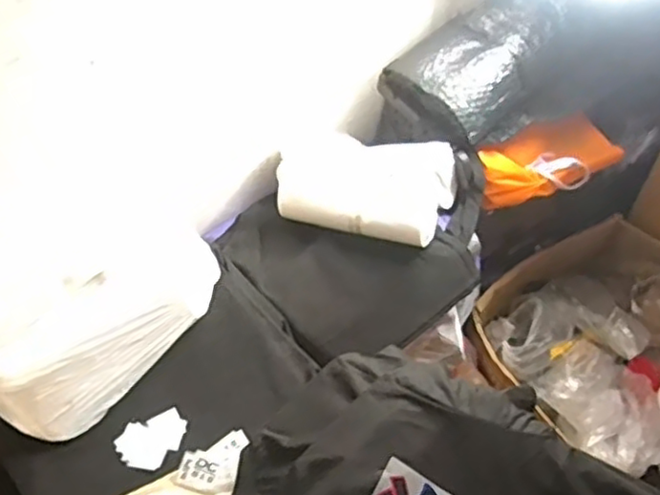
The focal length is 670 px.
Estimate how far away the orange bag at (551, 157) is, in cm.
117.5
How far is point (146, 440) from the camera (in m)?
0.87
